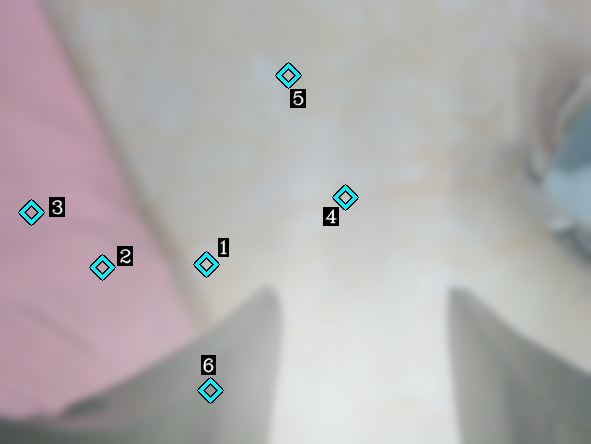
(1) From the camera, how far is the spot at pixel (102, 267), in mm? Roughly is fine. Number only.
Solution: 200
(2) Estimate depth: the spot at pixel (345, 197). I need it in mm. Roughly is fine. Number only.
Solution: 226
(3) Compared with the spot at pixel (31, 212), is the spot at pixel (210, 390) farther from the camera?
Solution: Nope.
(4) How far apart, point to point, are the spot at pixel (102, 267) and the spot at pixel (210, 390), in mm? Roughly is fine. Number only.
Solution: 126
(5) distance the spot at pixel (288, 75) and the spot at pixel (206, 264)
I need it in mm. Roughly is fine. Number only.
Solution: 81
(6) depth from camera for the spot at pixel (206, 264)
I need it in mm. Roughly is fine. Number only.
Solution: 219
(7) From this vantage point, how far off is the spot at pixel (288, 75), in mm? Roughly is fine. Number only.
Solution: 223
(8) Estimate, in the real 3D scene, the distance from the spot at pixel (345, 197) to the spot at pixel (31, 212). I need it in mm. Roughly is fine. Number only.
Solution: 113
